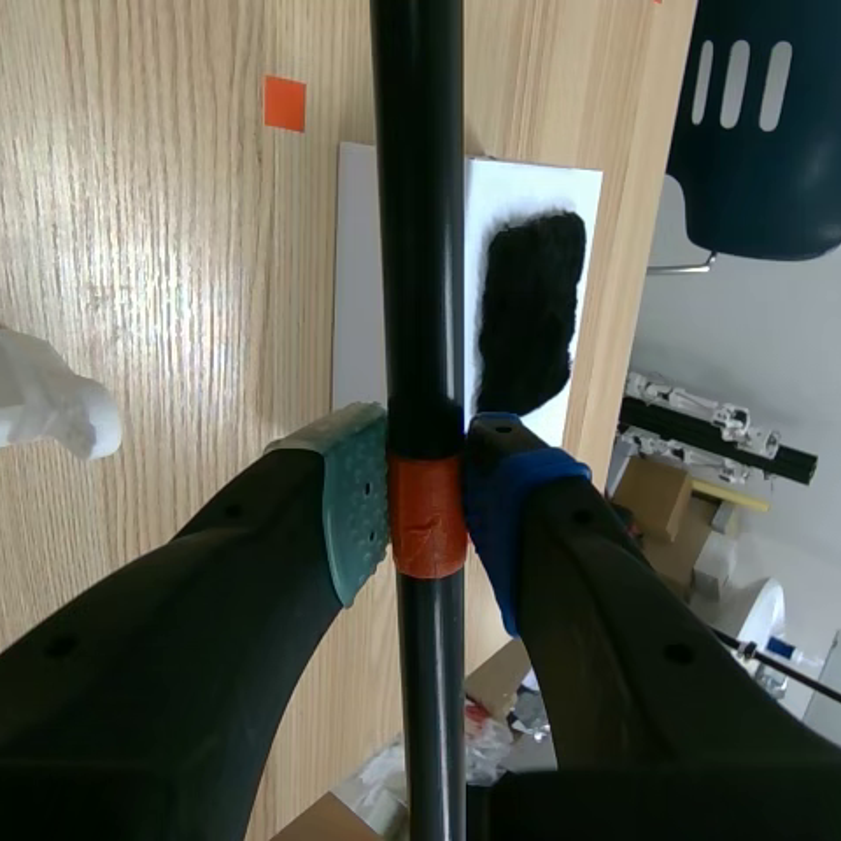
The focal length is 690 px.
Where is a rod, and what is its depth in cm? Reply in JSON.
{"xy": [417, 35], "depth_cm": 9.7}
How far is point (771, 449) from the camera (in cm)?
175.6
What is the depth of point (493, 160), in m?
0.275
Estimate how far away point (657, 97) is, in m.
0.529
